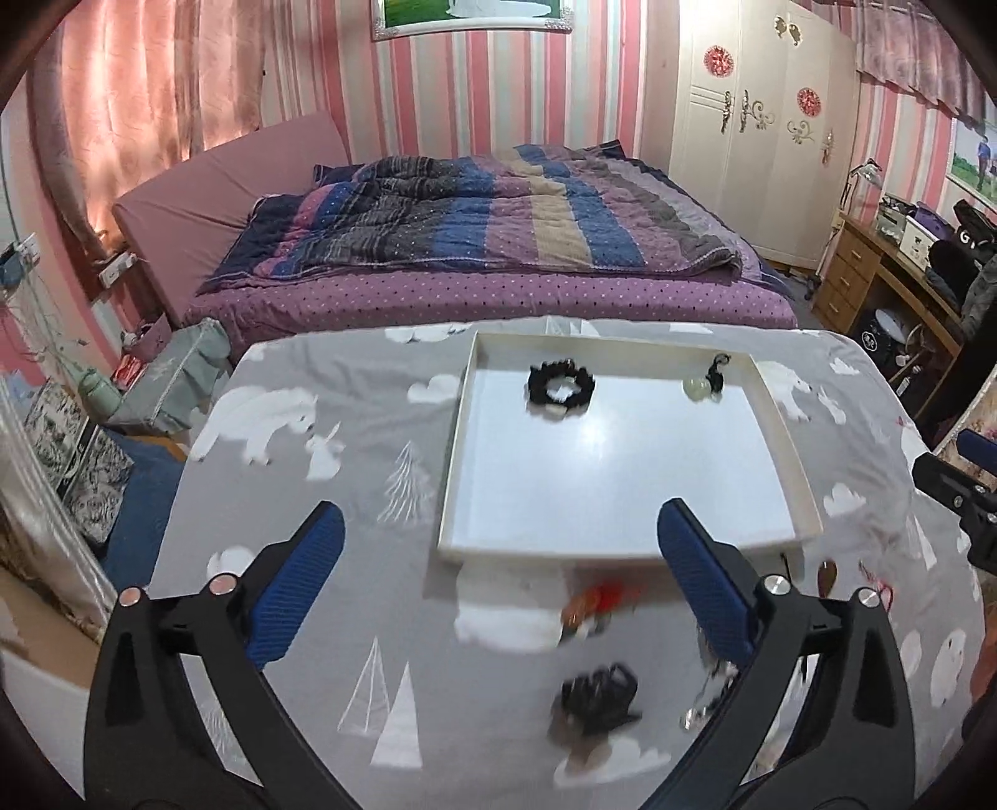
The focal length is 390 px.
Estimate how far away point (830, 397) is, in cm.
37.7
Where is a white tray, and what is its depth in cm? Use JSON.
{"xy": [579, 488], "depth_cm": 31.4}
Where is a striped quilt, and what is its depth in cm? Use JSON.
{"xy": [528, 209], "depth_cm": 131.7}
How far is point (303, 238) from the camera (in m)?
1.255
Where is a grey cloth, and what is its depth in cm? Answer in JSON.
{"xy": [392, 611], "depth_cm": 24.1}
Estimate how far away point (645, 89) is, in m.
1.899
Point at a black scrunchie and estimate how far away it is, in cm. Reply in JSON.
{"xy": [566, 369], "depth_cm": 39.2}
